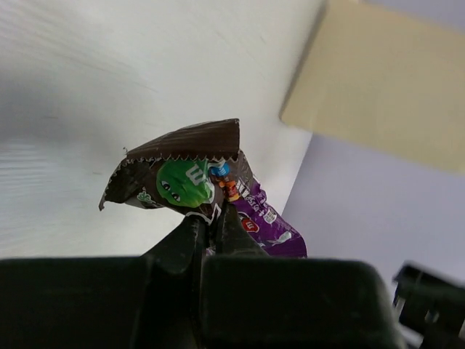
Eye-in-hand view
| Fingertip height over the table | 0.079 m |
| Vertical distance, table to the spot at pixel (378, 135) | 0.149 m |
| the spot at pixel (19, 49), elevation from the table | 0.000 m |
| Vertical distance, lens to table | 0.130 m |
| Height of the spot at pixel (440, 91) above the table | 0.200 m |
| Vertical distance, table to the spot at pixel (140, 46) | 0.000 m |
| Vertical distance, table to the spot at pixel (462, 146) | 0.254 m |
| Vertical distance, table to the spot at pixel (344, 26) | 0.040 m |
